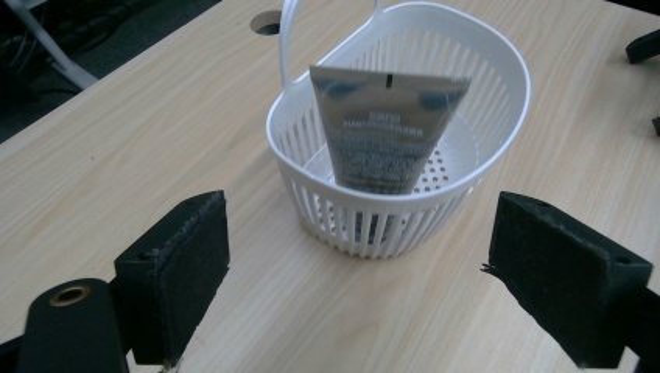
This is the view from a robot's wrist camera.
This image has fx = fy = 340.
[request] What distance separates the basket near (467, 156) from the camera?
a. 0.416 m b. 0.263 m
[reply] b
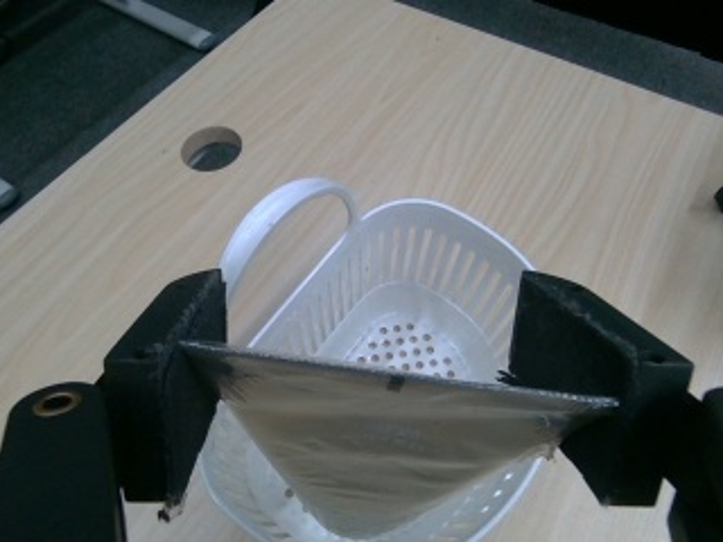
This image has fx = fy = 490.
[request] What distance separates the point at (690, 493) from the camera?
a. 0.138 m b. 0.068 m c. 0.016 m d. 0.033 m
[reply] b
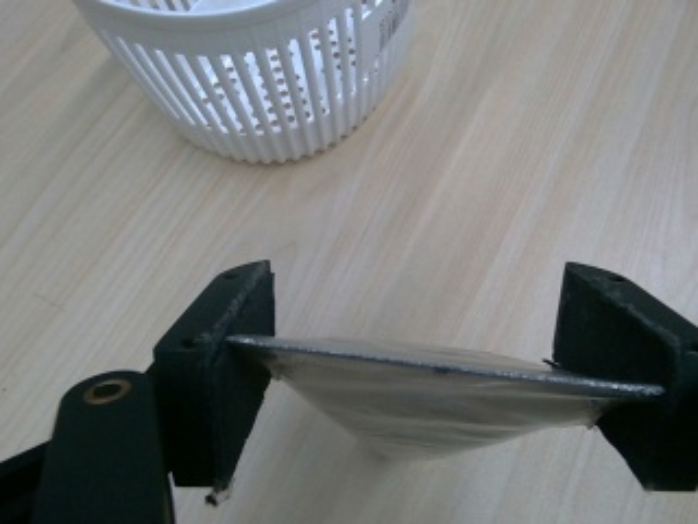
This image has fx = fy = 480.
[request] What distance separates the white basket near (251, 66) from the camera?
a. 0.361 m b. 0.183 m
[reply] b
